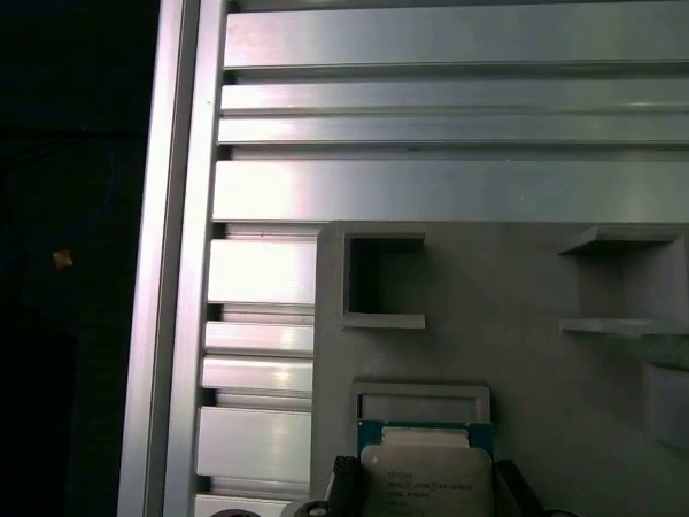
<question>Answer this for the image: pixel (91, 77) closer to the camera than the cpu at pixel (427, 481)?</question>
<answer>Nope</answer>
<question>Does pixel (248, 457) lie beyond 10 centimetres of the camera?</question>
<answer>Yep</answer>
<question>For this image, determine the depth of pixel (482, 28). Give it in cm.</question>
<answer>Close to 21.8 centimetres.</answer>
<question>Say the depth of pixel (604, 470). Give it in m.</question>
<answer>Approximately 0.185 metres.</answer>
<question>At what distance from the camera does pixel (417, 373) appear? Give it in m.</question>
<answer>Its depth is about 0.199 metres.</answer>
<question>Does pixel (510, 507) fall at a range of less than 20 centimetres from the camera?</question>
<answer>Yep</answer>
